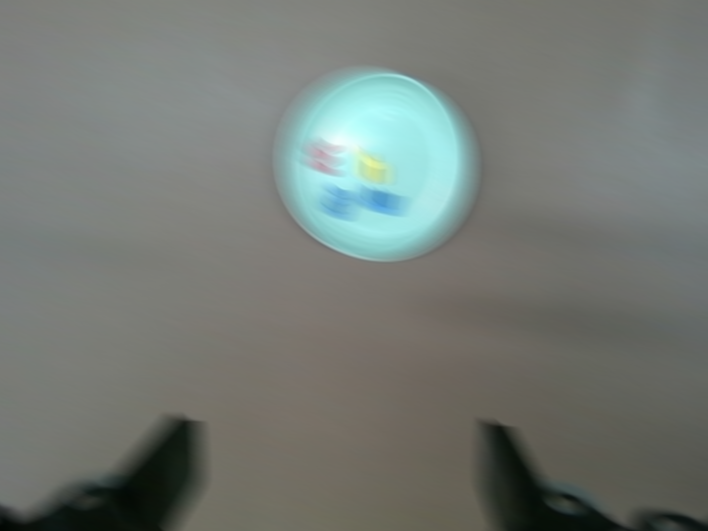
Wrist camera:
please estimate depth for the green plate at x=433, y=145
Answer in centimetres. Around 53.0 centimetres
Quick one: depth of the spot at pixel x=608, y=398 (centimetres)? Around 57.6 centimetres
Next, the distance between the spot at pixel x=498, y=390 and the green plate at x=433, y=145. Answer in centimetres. Around 30.3 centimetres
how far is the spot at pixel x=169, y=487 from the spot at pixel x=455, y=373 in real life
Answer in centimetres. Around 49.3 centimetres
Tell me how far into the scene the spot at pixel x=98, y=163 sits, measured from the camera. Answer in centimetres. Around 57.6 centimetres
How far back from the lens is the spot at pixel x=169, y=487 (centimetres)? Around 13.1 centimetres
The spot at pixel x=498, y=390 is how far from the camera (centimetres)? Around 58.6 centimetres
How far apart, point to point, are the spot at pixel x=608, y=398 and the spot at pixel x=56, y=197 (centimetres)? Around 70.9 centimetres
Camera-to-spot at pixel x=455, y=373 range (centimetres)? Around 58.7 centimetres
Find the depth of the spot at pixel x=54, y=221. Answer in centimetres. Around 59.6 centimetres
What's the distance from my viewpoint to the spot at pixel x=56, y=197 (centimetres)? Around 59.0 centimetres
